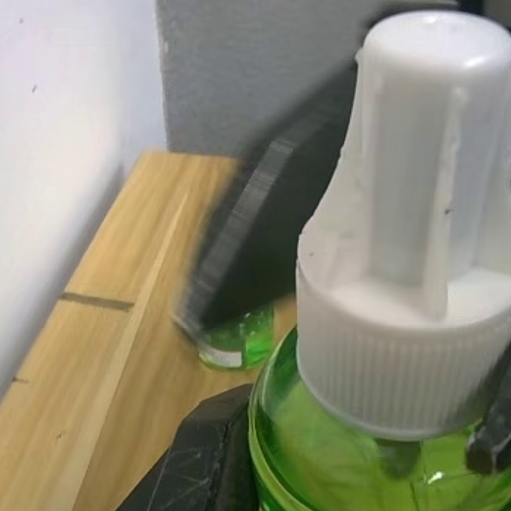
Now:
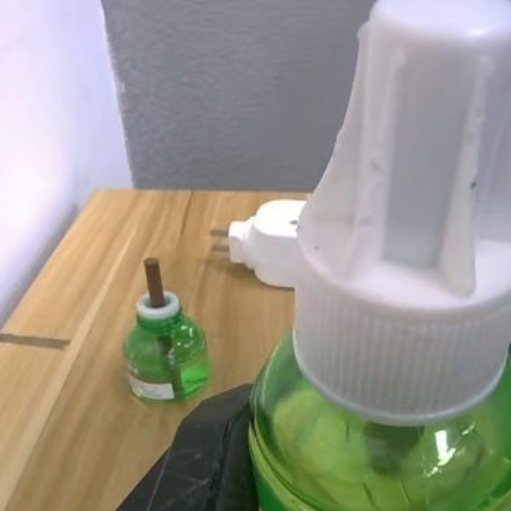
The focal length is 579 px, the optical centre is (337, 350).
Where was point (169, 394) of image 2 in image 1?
[237, 362]
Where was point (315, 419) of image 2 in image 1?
moved
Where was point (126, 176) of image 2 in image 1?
[162, 138]
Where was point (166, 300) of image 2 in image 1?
hidden
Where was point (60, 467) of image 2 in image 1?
[138, 426]
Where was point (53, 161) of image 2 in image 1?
[106, 121]
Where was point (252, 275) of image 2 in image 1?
hidden
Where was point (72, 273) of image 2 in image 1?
[128, 235]
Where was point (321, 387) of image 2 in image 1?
moved
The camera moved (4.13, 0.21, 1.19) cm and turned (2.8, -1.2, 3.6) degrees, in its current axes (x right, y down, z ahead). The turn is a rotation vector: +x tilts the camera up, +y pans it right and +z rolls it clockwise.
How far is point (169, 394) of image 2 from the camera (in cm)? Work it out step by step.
In image 1: (237, 362)
Lens distortion: small
Corrected for the turn = (237, 362) rotated by (-2.8, 1.2, -3.6) degrees = (251, 396)
Disparity in x = 251 − 169 = 82 px
Pixels from centre = 251 − 337 = -86 px
Depth = (focal length × move right − pixels from centre × move ahead) ÷ disparity = (579 × 4.13 − (-86) × 1.19) ÷ 82 = (2391.27 − (-102.34)) ÷ 82 = 2493.61 ÷ 82 = 30.4 cm
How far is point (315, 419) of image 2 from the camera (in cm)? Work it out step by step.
In image 1: it moved, so can't triangulate
Depth by eye ≈ 7.0 cm
